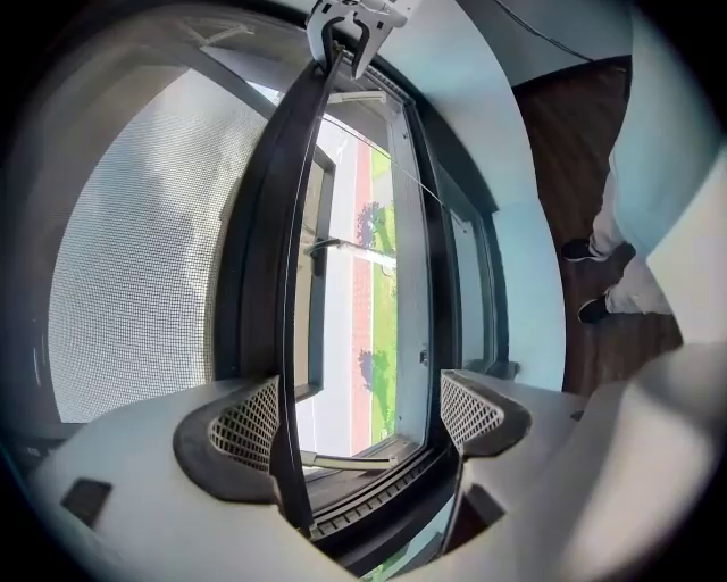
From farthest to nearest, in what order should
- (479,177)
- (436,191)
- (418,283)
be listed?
(479,177) > (418,283) > (436,191)

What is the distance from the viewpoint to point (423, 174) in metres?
0.23

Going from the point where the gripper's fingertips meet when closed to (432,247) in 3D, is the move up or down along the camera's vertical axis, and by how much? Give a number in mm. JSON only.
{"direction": "up", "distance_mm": 120}

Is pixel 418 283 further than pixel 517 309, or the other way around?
pixel 517 309

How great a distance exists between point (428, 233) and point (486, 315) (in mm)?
829

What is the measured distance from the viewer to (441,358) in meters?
0.22

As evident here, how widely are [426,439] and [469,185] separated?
3.100 ft

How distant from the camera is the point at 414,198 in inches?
8.79

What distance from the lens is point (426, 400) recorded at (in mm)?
215

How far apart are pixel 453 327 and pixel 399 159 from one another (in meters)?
0.31

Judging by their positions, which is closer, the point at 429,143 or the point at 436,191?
the point at 436,191

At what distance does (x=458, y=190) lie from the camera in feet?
2.29

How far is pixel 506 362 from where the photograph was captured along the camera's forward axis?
707 millimetres

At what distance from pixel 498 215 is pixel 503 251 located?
0.735 feet

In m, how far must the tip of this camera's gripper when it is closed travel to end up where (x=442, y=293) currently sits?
0.17

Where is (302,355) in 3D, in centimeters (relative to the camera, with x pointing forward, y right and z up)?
(43.6, -16.9, -17.4)

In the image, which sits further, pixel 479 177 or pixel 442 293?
pixel 479 177

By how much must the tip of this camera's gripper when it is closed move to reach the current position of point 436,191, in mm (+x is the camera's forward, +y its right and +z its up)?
(93, 89, 188)

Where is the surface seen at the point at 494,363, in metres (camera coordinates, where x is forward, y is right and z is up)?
(0.718, 0.662, -0.368)

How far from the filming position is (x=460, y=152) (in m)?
0.51

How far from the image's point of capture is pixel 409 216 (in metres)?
0.23

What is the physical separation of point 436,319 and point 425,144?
0.34m

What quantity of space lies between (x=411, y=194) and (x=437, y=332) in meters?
0.20

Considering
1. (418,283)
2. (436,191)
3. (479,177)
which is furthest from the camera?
(479,177)

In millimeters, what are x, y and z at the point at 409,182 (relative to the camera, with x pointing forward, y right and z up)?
(234, 68, 168)

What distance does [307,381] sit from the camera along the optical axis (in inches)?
16.78
